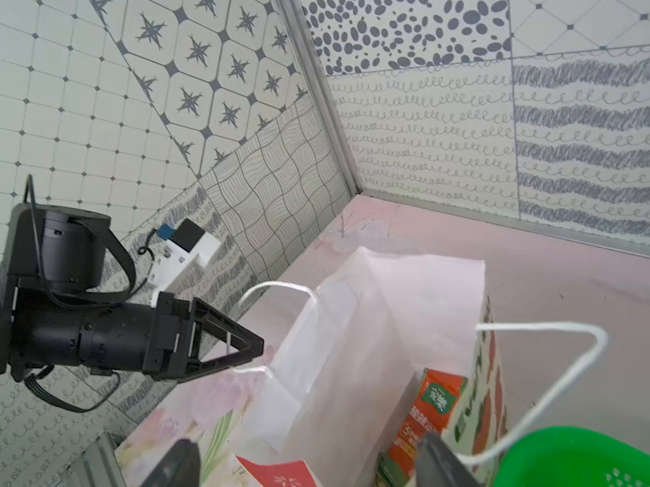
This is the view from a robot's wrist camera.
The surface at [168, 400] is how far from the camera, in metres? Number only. 0.664
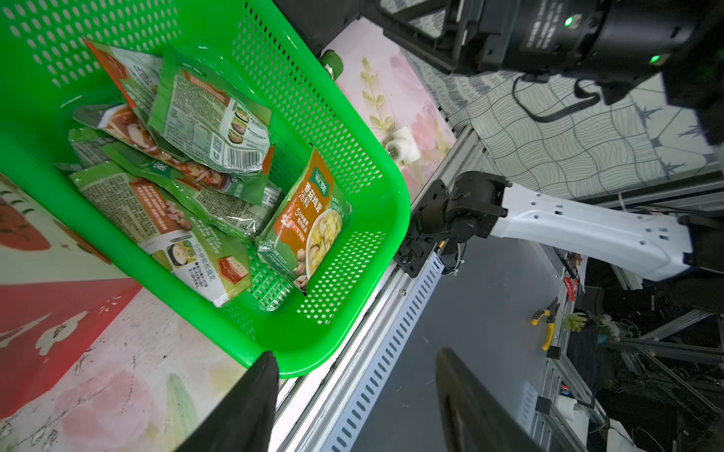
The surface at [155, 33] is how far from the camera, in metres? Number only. 0.279
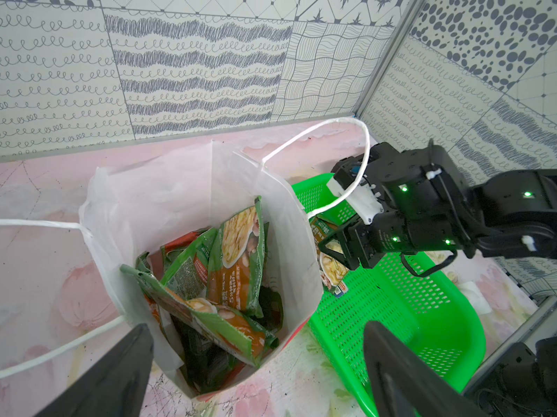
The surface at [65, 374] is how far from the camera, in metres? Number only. 0.305
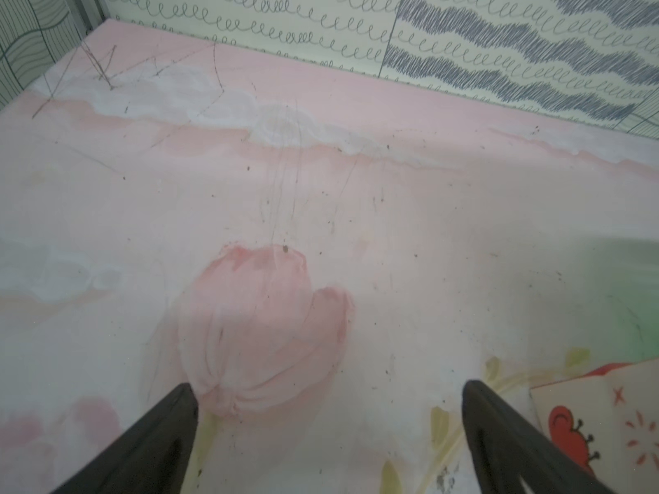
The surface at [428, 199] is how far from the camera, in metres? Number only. 0.272
